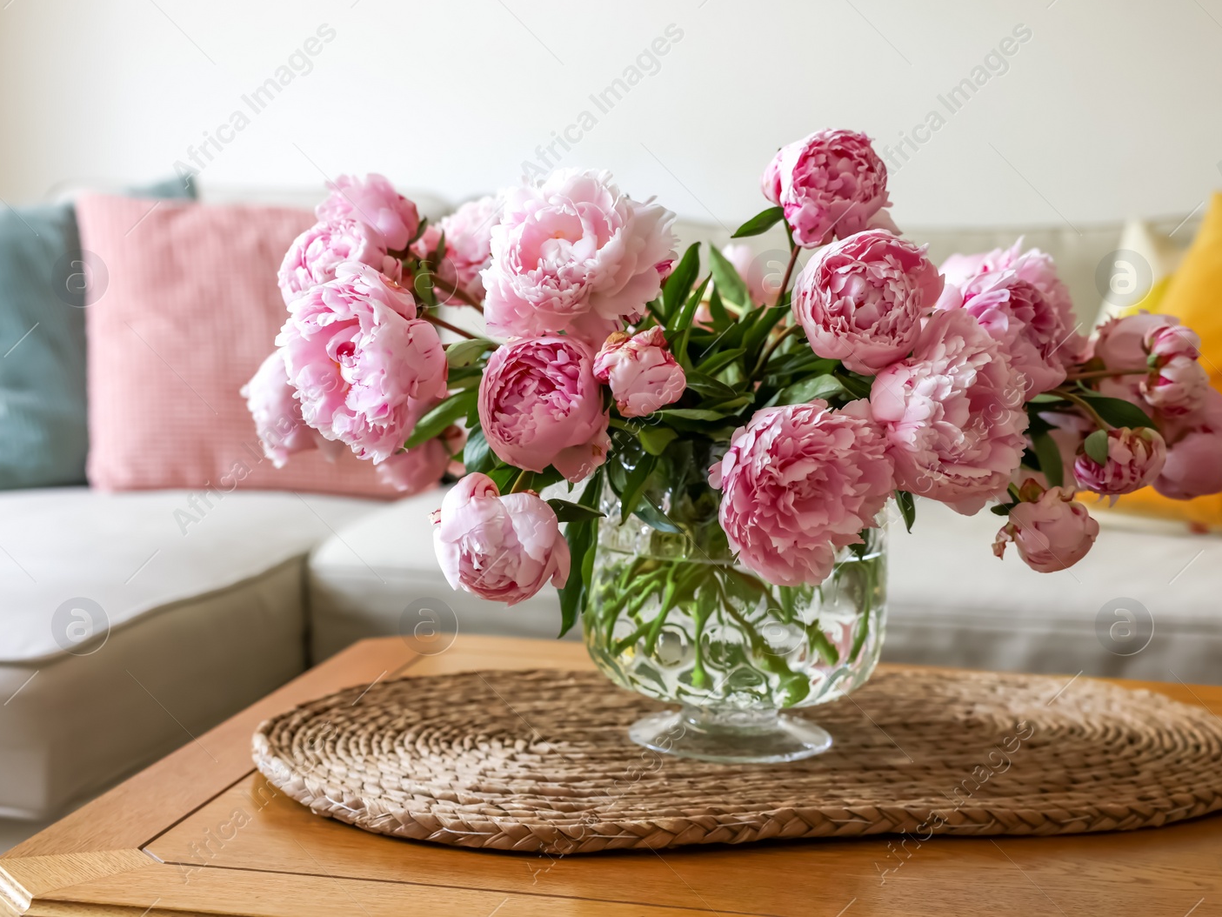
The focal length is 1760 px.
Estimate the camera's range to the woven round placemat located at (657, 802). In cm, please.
99.1cm

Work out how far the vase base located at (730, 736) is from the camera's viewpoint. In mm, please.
1080mm

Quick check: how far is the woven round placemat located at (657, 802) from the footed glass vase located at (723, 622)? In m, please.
0.108m

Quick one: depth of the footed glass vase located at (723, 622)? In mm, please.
1015mm

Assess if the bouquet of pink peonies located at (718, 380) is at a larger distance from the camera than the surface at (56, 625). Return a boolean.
False

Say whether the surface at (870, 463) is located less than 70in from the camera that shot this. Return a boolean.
True

